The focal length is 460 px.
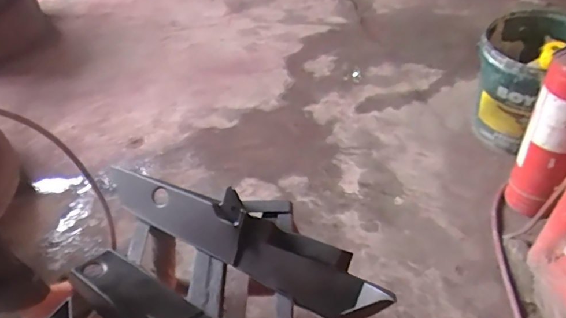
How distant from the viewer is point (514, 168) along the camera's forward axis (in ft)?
3.89

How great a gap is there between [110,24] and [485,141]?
1.65 metres

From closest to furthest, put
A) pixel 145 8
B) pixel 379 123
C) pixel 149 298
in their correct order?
pixel 149 298
pixel 379 123
pixel 145 8

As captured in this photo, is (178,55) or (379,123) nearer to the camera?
(379,123)

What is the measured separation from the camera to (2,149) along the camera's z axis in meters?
1.31

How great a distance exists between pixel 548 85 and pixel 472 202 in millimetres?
342

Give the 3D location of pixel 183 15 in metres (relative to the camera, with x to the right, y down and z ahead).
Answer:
(-0.453, -0.654, 2.102)

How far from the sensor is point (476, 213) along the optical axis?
1167 millimetres

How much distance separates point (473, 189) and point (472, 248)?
0.21 meters

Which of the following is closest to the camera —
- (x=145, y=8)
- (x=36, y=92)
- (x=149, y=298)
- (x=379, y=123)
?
(x=149, y=298)

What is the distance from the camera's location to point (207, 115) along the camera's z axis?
156.2 cm

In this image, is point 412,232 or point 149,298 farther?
point 412,232

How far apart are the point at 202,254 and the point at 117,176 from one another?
0.22m

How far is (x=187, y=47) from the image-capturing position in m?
1.88

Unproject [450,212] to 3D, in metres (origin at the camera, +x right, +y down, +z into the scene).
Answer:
(0.444, 0.141, 1.200)

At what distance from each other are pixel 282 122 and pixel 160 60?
0.65 metres

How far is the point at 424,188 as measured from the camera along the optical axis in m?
1.24

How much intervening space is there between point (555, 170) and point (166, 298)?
89.3 centimetres

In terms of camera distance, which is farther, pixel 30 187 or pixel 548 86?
pixel 30 187

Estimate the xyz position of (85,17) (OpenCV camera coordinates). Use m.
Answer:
(-0.901, -0.650, 2.114)

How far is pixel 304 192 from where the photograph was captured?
1.29 metres

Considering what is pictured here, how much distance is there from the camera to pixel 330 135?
56.70 inches

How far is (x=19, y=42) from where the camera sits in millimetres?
1829
